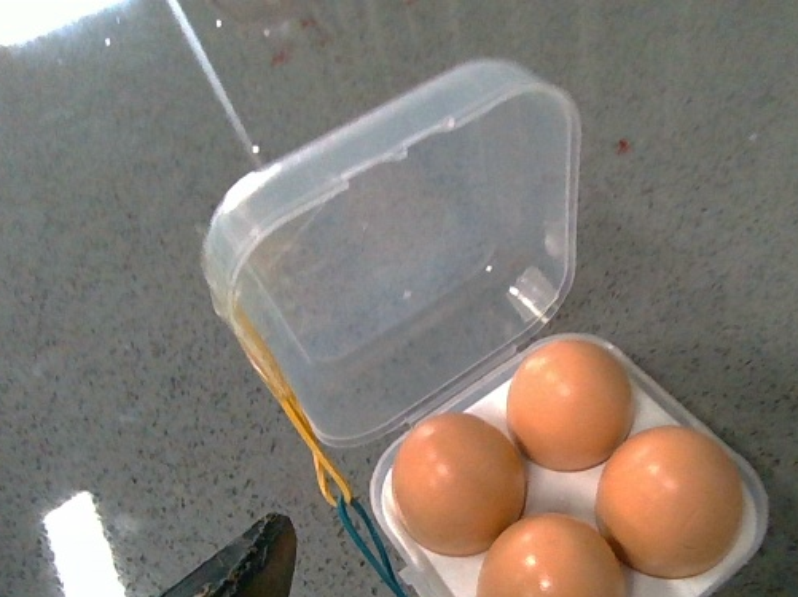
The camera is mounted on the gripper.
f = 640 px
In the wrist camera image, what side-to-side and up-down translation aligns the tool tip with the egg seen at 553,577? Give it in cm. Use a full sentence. Pointing the fingers straight at the egg seen at 553,577 calls for a shift of 0.9 cm to the right and 5.3 cm down.
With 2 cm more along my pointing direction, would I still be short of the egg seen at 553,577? Yep.
